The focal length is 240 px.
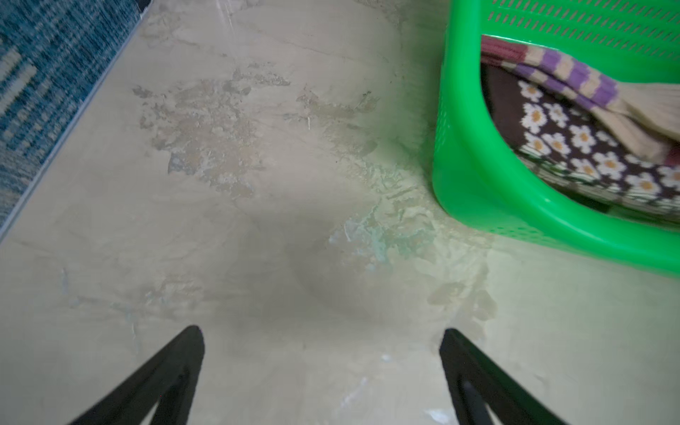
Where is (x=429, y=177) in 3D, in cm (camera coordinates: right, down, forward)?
(8.2, -2.2, 19.5)

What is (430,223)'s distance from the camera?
0.181m

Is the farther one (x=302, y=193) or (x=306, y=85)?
(x=306, y=85)

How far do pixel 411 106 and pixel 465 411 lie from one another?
206 mm

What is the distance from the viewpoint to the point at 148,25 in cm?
24.2

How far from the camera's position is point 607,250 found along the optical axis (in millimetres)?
86

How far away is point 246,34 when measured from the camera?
0.240 m

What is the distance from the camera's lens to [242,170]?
0.190 metres

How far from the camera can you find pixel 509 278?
0.172 m

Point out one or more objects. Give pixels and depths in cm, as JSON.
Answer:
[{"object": "dark brown daisy sock", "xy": [574, 147], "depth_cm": 16.4}]

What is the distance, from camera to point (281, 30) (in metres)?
0.243

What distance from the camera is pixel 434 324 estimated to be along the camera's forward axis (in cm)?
15.9

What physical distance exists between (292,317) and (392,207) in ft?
0.341

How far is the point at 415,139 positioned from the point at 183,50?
23.3cm

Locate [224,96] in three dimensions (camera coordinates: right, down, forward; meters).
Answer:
(-0.093, -0.092, 0.212)

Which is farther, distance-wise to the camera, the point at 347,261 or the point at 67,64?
the point at 67,64

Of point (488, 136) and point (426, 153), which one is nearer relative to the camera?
point (488, 136)

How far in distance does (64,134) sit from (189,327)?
21.8 cm
